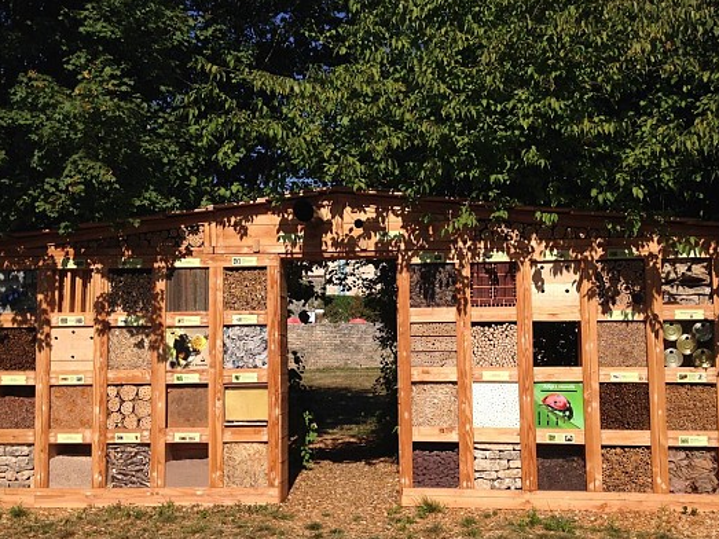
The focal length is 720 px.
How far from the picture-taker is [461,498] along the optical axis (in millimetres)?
7919

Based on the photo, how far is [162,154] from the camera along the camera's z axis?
30.0ft

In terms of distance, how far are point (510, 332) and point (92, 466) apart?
5.03 meters

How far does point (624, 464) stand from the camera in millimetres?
7770

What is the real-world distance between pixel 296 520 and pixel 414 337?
2393 mm

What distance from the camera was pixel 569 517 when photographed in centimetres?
751

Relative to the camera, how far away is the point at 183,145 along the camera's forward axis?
9.93m

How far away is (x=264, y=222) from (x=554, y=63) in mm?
3649

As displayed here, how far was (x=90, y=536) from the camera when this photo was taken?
278 inches

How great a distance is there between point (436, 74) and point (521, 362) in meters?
3.40

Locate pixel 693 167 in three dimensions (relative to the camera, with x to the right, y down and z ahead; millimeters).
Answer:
(3630, -1110, 7887)

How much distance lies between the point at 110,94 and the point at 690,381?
761cm

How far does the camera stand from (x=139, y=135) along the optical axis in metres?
8.71

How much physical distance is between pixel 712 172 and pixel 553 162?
1742 mm

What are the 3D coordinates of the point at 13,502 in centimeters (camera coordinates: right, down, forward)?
(-399, 268, 822)

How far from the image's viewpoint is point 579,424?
25.8ft

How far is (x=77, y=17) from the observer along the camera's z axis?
9281 mm

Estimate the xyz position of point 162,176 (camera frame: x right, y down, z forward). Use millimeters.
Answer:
(-2457, -1157, 9098)
